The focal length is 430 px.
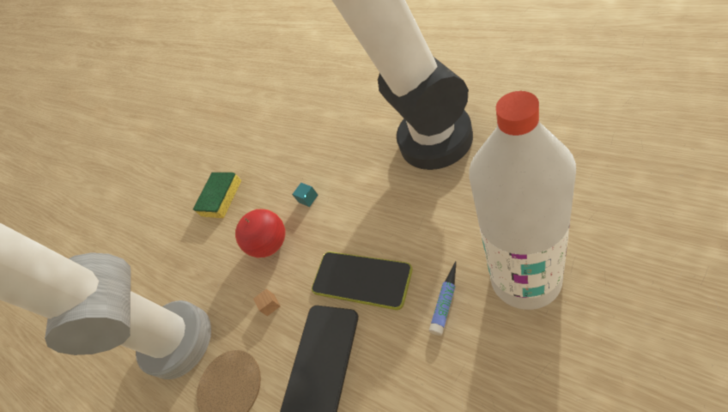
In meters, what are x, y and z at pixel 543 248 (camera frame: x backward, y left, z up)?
(-0.405, -0.170, -0.040)

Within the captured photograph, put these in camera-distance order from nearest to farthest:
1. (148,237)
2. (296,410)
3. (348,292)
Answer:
(296,410)
(348,292)
(148,237)

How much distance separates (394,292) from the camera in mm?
596

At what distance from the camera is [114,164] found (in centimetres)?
100.6

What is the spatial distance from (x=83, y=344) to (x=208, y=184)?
0.365 metres

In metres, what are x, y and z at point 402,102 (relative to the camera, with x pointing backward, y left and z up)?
(-0.604, -0.054, 0.146)

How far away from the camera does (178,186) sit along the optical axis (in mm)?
885

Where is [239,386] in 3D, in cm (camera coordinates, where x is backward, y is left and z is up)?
(-59.8, 17.4, -25.2)

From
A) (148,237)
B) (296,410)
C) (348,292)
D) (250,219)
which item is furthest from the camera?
(148,237)

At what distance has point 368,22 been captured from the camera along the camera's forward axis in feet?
1.610

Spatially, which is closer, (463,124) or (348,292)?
(348,292)

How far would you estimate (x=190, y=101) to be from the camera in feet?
3.438

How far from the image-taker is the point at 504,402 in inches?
19.23

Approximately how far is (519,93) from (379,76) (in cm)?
35.6

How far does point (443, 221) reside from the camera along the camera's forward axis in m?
0.641

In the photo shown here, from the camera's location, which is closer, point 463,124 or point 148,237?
point 463,124

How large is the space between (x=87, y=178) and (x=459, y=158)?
87.0 centimetres

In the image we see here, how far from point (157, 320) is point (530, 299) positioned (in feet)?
1.618

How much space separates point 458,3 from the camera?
0.917 metres

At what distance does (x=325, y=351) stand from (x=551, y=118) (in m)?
0.493

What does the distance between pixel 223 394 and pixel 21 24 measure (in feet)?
6.569

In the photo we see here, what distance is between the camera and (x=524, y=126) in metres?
0.310
